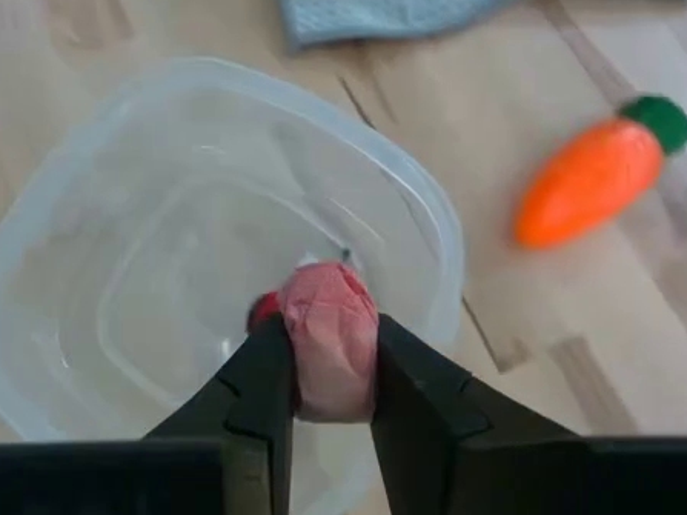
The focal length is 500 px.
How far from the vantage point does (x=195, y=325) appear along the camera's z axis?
0.226 meters

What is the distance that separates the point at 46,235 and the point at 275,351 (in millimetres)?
198

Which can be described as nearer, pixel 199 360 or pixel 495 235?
pixel 199 360

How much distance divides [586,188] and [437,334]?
0.296 ft

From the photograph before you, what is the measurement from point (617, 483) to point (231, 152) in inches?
9.14

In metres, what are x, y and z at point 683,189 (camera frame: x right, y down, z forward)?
(0.168, -0.034, 0.267)

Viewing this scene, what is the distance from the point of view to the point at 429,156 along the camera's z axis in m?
0.257

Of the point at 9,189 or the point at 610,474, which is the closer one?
the point at 610,474

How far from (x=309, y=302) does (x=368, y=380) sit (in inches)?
0.78

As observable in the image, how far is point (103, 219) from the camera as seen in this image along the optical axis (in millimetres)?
233

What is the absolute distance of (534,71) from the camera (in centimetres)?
27.4

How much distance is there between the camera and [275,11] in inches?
10.62

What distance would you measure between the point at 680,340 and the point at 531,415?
22.7 centimetres

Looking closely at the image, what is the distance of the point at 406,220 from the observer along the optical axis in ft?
0.813

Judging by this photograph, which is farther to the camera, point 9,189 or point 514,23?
point 514,23

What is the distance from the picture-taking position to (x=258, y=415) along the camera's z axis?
0.211 feet

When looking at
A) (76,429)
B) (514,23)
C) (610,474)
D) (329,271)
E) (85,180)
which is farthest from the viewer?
(514,23)

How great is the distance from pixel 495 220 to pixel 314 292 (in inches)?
6.80

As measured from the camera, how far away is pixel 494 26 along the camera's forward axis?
277 millimetres

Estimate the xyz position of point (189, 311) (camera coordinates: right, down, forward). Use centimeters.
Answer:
(-7.1, 2.5, 22.7)

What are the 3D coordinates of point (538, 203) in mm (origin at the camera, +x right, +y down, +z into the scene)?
(85, -24, 231)

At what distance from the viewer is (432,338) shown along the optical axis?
0.778 feet

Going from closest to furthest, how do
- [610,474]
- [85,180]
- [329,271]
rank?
1. [610,474]
2. [329,271]
3. [85,180]
